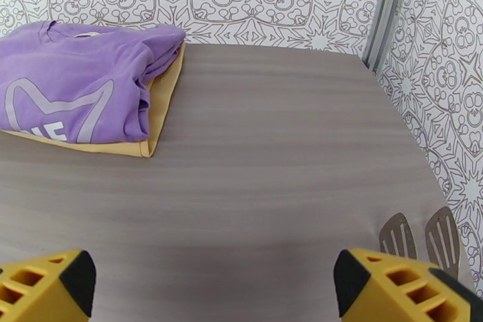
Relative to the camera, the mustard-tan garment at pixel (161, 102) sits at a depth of 30 cm.
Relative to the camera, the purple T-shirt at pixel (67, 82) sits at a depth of 24 cm.
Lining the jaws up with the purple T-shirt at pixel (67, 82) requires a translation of 15 cm left and 2 cm up.
